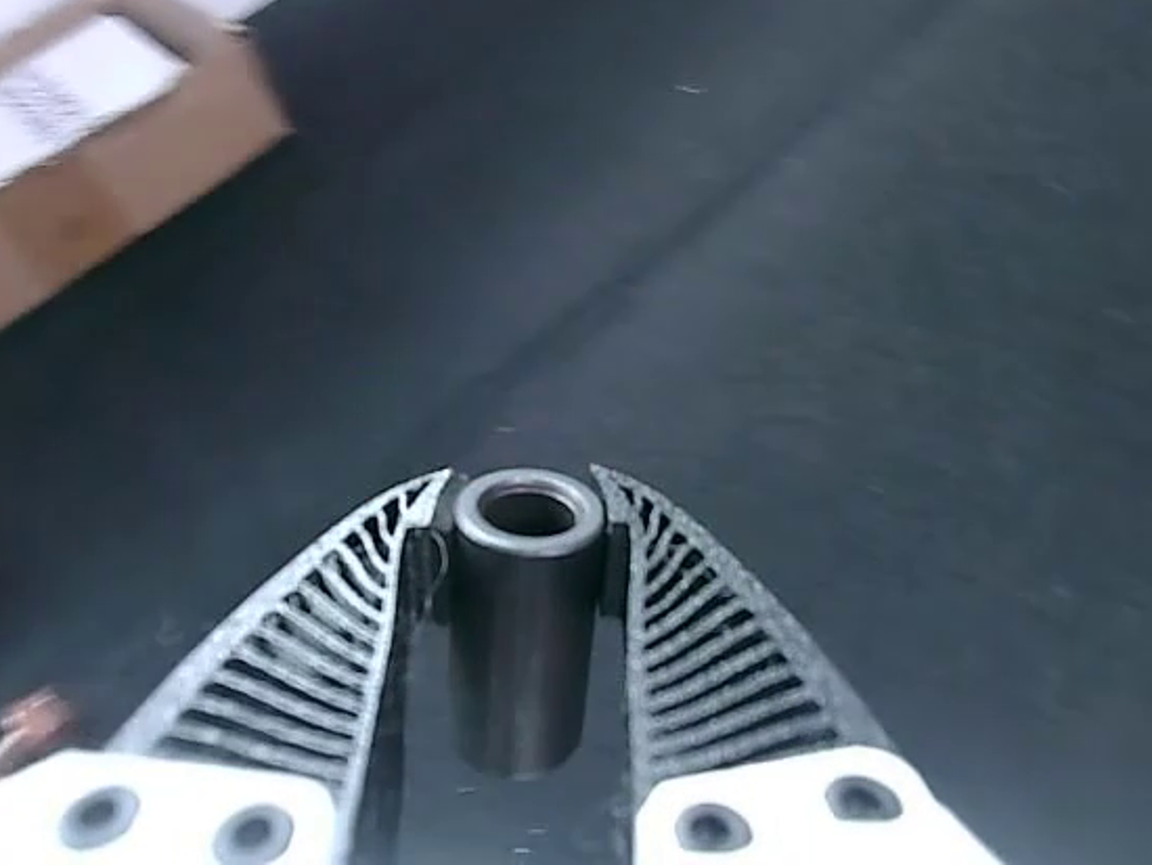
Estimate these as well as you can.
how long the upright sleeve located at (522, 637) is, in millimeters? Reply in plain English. At its longest, the upright sleeve located at (522, 637) measures roughly 42 mm.
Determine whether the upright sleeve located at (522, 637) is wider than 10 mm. yep
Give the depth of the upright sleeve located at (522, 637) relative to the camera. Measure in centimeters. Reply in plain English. From where the picture was taken, the upright sleeve located at (522, 637) is about 12.1 cm away.
